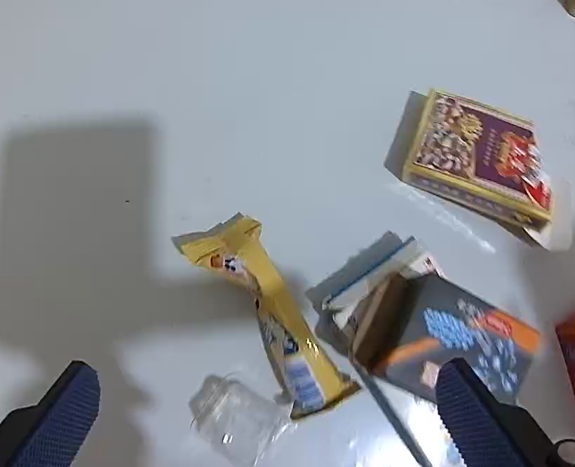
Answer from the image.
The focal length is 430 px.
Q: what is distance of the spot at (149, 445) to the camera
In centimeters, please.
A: 19.6 cm
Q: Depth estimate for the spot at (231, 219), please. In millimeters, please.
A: 228 mm
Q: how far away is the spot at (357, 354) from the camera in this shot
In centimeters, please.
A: 18.8 cm
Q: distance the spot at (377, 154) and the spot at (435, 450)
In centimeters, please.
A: 17.2 cm
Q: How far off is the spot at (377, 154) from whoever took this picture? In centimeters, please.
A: 24.4 cm
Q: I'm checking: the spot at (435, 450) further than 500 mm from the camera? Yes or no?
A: No
